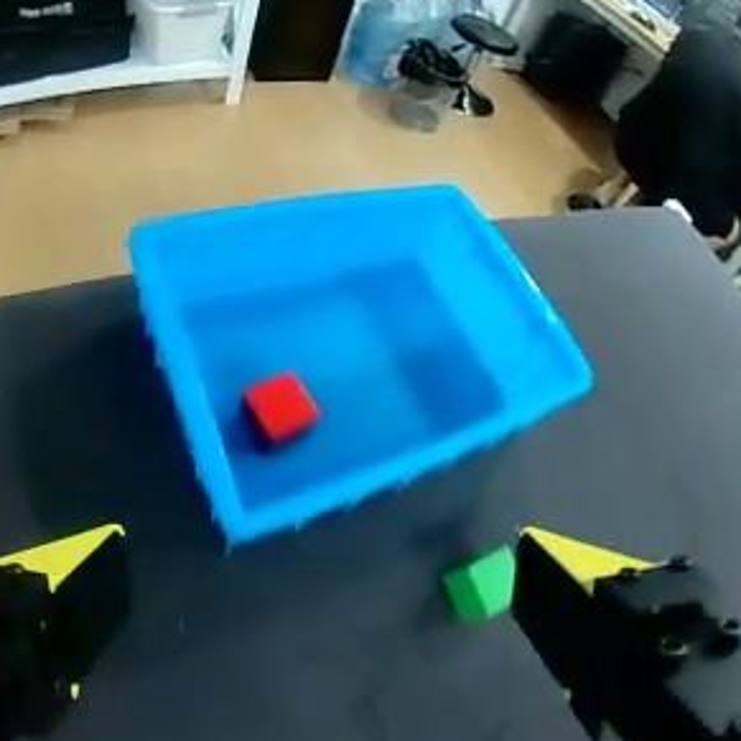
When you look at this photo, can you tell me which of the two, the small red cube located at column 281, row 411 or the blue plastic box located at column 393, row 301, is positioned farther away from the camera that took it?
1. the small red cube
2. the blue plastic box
2
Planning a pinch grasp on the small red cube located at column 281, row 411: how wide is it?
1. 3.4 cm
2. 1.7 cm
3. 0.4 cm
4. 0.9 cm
1
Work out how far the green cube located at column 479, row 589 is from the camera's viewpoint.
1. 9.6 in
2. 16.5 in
1
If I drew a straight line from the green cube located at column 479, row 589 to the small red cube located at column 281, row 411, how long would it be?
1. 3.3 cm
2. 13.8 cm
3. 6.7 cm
2
